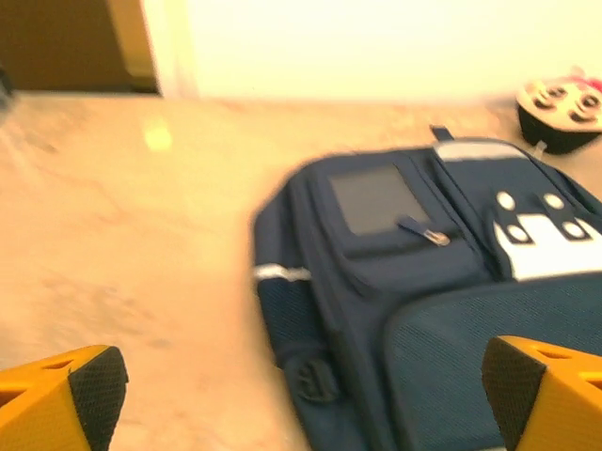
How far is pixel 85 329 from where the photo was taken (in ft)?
1.053

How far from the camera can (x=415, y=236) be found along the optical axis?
1.042ft

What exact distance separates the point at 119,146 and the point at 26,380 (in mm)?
472

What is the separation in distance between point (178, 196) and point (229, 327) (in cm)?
18.0

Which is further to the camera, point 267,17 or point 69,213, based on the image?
point 267,17

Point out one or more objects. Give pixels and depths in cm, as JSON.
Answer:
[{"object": "backpack", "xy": [451, 309], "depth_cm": 26.7}]

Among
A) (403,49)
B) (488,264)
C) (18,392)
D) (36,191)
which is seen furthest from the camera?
(403,49)

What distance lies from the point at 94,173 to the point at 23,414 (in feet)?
1.466

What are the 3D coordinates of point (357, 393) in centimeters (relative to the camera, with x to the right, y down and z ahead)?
(3.9, 10.9, 23.8)

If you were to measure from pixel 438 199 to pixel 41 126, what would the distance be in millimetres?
520

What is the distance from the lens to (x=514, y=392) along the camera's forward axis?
0.081 m

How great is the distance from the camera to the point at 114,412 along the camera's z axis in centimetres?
8.9

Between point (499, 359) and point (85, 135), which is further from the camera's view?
point (85, 135)

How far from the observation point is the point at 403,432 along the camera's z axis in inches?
8.71

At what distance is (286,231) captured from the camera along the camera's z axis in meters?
0.356

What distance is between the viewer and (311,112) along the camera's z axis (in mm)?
578

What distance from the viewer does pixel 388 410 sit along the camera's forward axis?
0.761ft

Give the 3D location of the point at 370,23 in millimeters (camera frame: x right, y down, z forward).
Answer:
(110, -309, 559)
